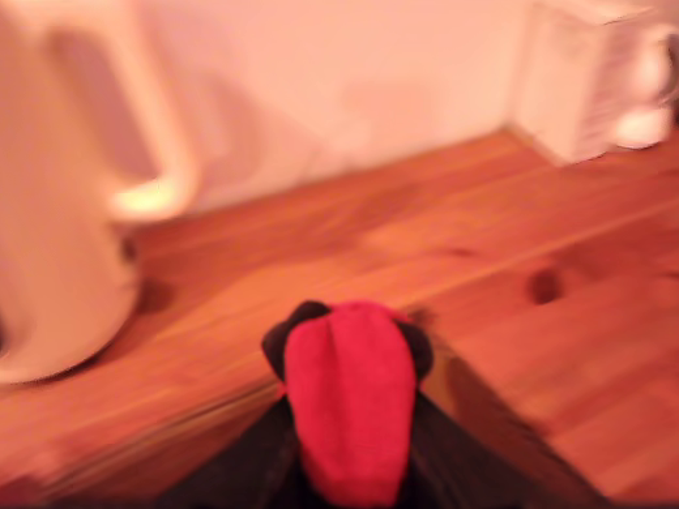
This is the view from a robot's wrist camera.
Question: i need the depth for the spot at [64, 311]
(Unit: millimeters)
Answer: 375

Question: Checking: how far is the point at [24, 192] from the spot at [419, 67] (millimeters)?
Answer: 374

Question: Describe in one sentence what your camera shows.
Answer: A blurry view of a wooden surface against a pale wall, with a large cream container with a handle on the left, a white box at the upper right, and a red soft-looking item held in the dark gripper at the bottom.

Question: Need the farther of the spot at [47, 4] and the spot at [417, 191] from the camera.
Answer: spot at [417, 191]

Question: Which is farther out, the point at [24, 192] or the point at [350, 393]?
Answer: point at [24, 192]

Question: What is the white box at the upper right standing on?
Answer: The wooden surface

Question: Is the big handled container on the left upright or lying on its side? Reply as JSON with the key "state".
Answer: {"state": "upright"}

